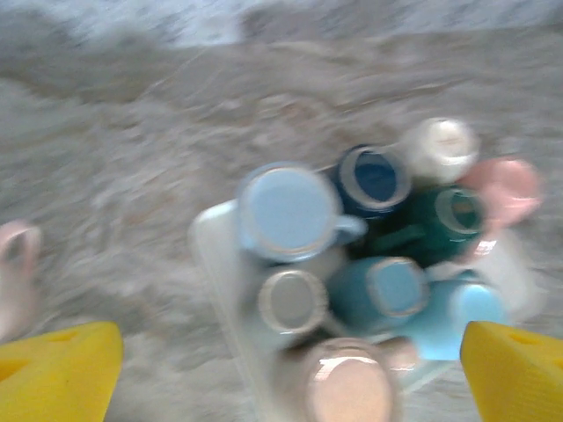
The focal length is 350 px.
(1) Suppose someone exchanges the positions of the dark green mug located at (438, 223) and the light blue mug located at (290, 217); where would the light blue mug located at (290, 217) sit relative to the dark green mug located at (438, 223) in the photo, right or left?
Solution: Right
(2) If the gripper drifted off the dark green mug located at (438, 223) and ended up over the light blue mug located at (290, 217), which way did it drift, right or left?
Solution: Left
